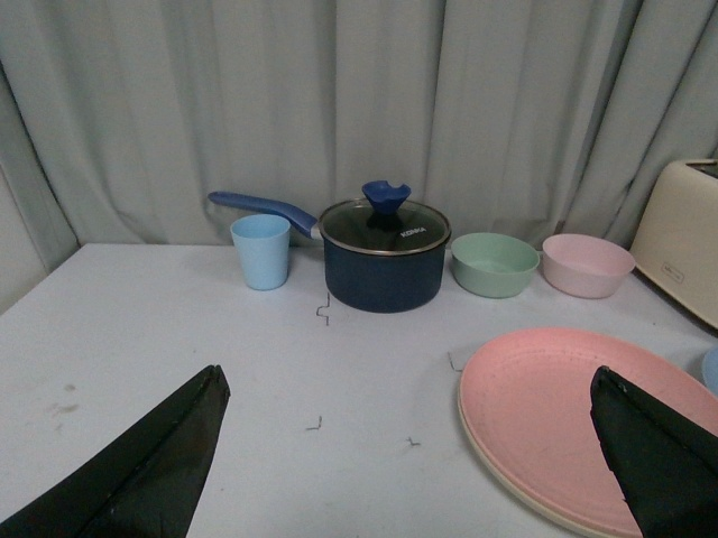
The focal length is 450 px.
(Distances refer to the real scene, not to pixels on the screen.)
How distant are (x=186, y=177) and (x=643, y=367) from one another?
596mm

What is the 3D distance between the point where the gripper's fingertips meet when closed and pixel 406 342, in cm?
41.9

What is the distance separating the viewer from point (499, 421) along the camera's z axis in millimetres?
400

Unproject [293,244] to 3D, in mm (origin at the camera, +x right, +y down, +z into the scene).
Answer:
(-102, -48, 700)

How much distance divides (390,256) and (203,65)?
328mm

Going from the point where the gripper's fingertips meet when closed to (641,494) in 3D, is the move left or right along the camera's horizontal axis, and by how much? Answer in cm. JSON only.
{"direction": "right", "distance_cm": 4.5}

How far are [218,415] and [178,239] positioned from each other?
25.29 inches

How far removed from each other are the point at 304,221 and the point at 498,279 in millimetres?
266

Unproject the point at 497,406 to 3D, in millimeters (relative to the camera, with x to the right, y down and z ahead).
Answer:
(129, 122, 415)

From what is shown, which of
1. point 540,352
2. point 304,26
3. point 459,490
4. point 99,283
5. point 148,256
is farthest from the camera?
point 148,256

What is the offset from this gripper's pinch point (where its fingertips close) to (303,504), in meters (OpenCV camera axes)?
(-0.052, 0.156, 0.242)

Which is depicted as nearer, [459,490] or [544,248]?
[459,490]

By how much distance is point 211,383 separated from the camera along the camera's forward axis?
9.2cm

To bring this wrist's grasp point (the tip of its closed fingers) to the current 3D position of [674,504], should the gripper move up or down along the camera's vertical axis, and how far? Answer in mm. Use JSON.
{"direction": "down", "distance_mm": 18}

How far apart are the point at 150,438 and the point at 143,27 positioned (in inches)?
22.68

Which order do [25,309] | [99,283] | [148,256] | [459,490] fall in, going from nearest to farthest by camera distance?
[459,490] → [25,309] → [99,283] → [148,256]

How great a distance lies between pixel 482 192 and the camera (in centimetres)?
62.8

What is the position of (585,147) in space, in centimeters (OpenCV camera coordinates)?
(30.9, -17.5, 60.8)

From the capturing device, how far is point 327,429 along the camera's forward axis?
40.5cm

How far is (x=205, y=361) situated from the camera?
0.483 m

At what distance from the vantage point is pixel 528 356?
18.45 inches

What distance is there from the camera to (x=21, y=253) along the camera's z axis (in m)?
0.586

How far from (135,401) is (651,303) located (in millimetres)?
638

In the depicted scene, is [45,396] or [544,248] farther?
[544,248]

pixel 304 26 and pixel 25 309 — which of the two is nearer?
pixel 304 26

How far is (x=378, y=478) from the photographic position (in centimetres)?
36.3

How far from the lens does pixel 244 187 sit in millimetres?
627
